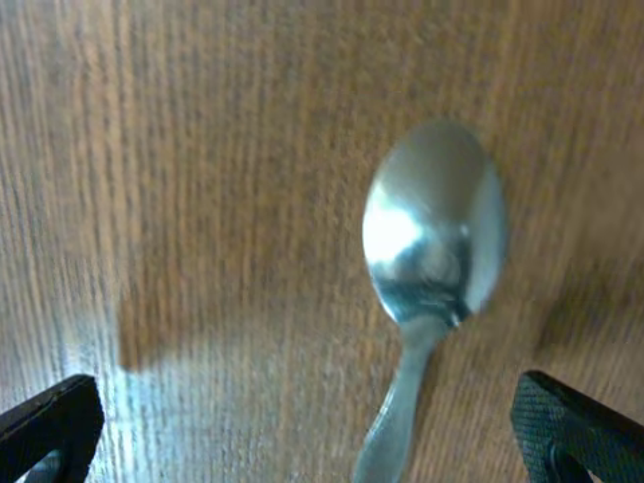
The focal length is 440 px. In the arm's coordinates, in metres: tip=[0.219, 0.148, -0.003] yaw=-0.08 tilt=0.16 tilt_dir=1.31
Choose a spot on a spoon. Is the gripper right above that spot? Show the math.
Spoon: pixel (435, 212)
Going straight down, the gripper lands at: (305, 368)
Gap right in the picture ≈ 0.027 m
Gap up in the picture ≈ 0.039 m
Picture right, in the arm's axes = (cos(yaw), sin(yaw)) = (cos(-0.08), sin(-0.08)) = (0.997, -0.080)
Picture up, in the arm's axes = (-sin(yaw), cos(yaw)) = (0.080, 0.997)
Move = gap right · picture right + gap up · picture up = 0.027 · (0.997, -0.080) + 0.039 · (0.080, 0.997) = (0.030, 0.037) m
New position = tip + move = (0.219, 0.148) + (0.030, 0.037) = (0.249, 0.185) m
Length of the move = √(0.030² + 0.037²) = 0.048 m
Lined up (within 0.02 m)? 0.048 ≥ 0.02, so no
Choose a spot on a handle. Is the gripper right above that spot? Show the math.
Handle: pixel (381, 462)
Going straight down, the gripper lands at: (305, 368)
Gap right in the picture ≈ 0.019 m
Gap up in the picture ≈ -0.025 m
Picture right, in the arm's axes = (cos(yaw), sin(yaw)) = (cos(-0.08), sin(-0.08)) = (0.997, -0.080)
Picture up, in the arm's axes = (-sin(yaw), cos(yaw)) = (0.080, 0.997)
Move = gap right · picture right + gap up · picture up = 0.019 · (0.997, -0.080) + (-0.025) · (0.080, 0.997) = (0.017, -0.026) m
New position = tip + move = (0.219, 0.148) + (0.017, -0.026) = (0.236, 0.122) m
Length of the move = √(0.017² + (-0.026)²) = 0.031 m
Lined up (within 0.02 m)? 0.031 ≥ 0.02, so no
